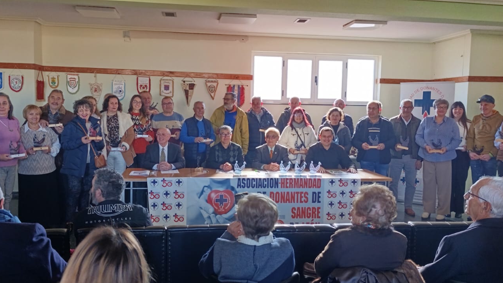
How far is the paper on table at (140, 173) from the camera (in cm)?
427.0
